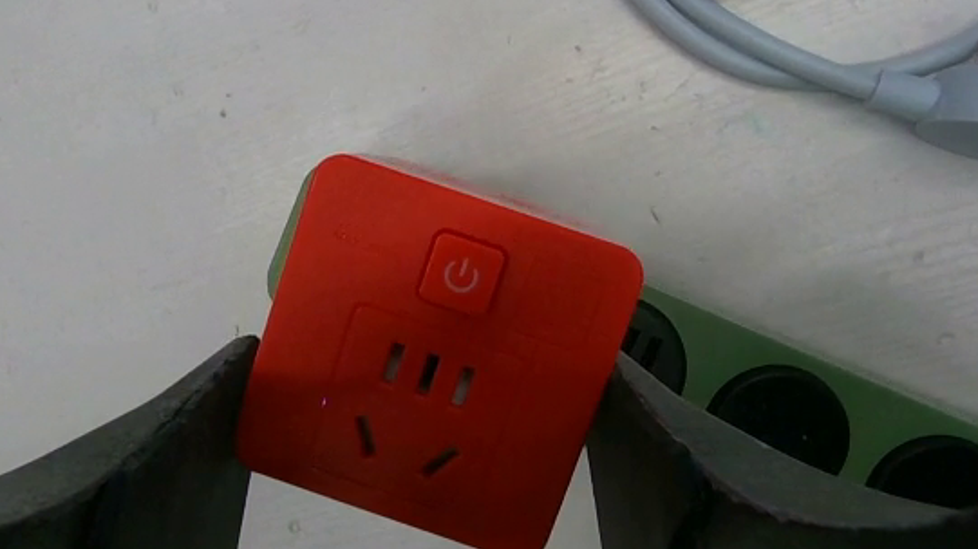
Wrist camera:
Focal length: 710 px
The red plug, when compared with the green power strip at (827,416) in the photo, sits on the left.
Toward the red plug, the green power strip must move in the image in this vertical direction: up.
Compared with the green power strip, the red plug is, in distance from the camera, closer.
